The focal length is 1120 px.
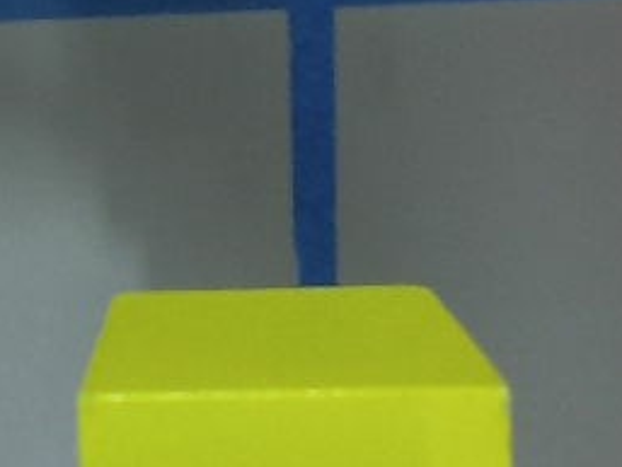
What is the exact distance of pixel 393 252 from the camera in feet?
0.86

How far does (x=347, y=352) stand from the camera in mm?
143

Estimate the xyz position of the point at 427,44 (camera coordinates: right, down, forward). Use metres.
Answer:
(0.026, -0.042, 0.252)

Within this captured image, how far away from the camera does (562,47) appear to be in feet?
0.84

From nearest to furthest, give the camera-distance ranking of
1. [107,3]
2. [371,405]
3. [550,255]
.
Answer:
[371,405] → [107,3] → [550,255]

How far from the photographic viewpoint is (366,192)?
25.9 cm

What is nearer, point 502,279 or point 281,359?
point 281,359

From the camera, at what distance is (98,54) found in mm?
245

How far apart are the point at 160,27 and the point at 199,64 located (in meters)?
0.01

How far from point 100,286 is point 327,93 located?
69 mm

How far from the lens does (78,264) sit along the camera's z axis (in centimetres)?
25.6

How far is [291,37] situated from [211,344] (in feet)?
0.39

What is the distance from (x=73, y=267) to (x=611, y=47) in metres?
0.13

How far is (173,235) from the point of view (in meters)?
0.26

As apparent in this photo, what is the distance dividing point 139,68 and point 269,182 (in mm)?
39

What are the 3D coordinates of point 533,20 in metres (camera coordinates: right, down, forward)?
(0.049, -0.048, 0.254)

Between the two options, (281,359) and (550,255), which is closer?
(281,359)

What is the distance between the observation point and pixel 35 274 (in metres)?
0.26

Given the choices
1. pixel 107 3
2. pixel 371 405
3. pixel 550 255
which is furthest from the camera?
pixel 550 255

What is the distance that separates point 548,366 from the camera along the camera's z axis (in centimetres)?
27.5

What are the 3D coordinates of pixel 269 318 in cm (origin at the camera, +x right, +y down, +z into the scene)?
(-0.6, 1.2, 15.6)
